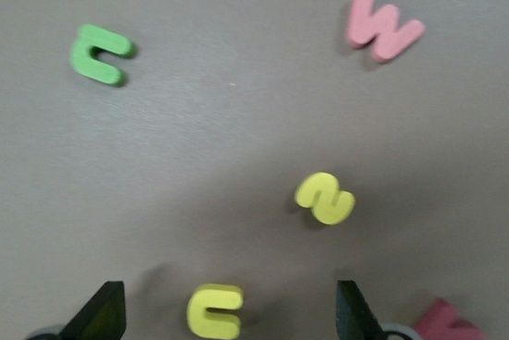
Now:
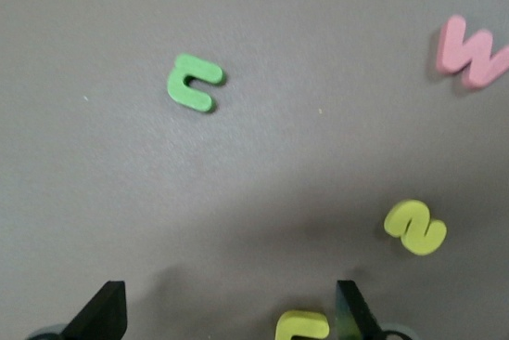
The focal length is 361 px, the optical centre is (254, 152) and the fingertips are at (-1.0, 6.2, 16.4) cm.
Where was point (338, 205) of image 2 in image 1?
[251, 179]
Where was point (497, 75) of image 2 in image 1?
[402, 49]
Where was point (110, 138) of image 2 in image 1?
[14, 114]
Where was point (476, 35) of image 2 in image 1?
[382, 9]
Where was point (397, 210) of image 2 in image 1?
[307, 182]
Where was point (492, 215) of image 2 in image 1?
[396, 184]
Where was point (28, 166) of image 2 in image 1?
out of view
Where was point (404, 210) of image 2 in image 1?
[314, 182]
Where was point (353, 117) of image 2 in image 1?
[266, 90]
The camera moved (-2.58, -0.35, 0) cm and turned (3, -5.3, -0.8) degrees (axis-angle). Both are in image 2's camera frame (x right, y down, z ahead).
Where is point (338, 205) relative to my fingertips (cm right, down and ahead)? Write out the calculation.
Match in image 1: (251, 179)
Lens distortion: small
With the camera's turn undone = (251, 179) rotated by (-3, 5.3, 0.8) degrees = (284, 198)
Shift in x = 284 - 338 = -54 px
Pixels from centre = 284 - 254 = 30 px
Depth = (focal length · move right - pixels from centre · move ahead) / shift = (361 · (-2.58) - 30 · 0) / (-54) = (-931.38 - 0) / (-54) = -931.38 / (-54) = 17.2 cm
Right of the camera = (x - centre x) · depth / focal length = (338 - 254) · 17.2 / 361 = 4.0 cm
Down from the camera = (y - centre y) · depth / focal length = (205 - 152) · 17.2 / 361 = 2.5 cm
Offset = (right, down, depth) - fingertips = (4.0, 2.5, 17.2) - (-1.0, 6.2, 16.4) = (5.0, -3.7, 0.8) cm
If I closed now, would that point be between the fingertips? no
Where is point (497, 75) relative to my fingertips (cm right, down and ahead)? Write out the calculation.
Match in image 1: (402, 49)
Lens distortion: small
With the camera's turn undone = (402, 49) rotated by (-3, 5.3, 0.8) degrees = (442, 68)
Shift in x = 442 - 497 = -55 px
Pixels from centre = 442 - 254 = 188 px
Depth = (focal length · move right - pixels from centre · move ahead) / shift = (361 · (-2.58) - 188 · 0) / (-55) = (-931.38 - 0) / (-55) = -931.38 / (-55) = 16.9 cm
Right of the camera = (x - centre x) · depth / focal length = (497 - 254) · 16.9 / 361 = 11.4 cm
Down from the camera = (y - centre y) · depth / focal length = (75 - 152) · 16.9 / 361 = -3.6 cm
Offset = (right, down, depth) - fingertips = (11.4, -3.6, 16.9) - (-1.0, 6.2, 16.4) = (12.4, -9.8, 0.5) cm
If I closed now, would that point be between the fingertips? no
